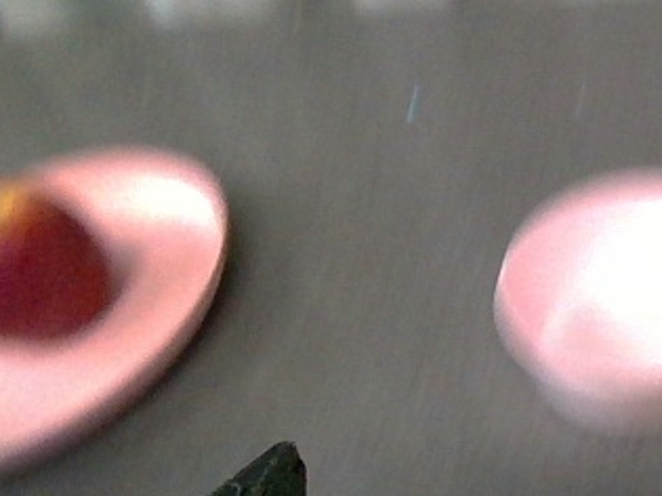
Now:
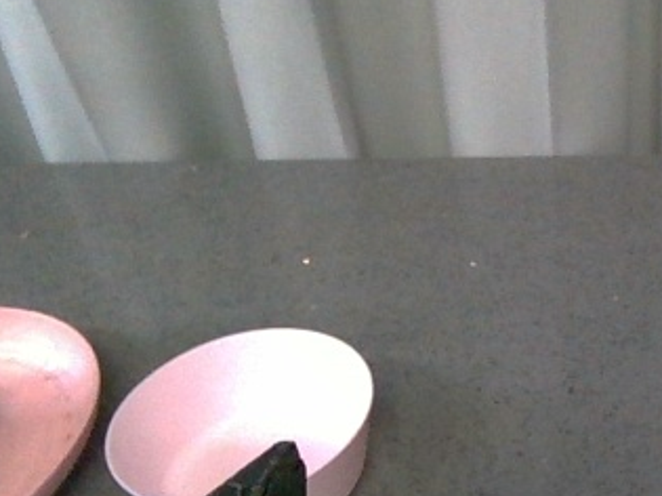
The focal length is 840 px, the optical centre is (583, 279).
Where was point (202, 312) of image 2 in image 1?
[316, 163]
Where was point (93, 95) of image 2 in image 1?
out of view
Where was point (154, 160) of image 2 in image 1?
[259, 10]
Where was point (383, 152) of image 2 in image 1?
out of view
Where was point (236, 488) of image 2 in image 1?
on the gripper
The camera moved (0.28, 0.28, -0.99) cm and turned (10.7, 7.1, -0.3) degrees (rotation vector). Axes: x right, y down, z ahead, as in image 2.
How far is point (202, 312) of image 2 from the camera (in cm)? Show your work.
In image 1: (316, 163)
Lens distortion: small
With the camera's turn undone = (316, 163) rotated by (-10.7, -7.1, 0.3) degrees = (199, 317)
Shift in y = 317 - 312 = 5 px, too small to triangulate
Depth by eye ≈ 53.4 cm
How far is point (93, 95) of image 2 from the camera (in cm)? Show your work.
In image 1: out of view, so can't triangulate
Depth by eye ≈ 68.5 cm
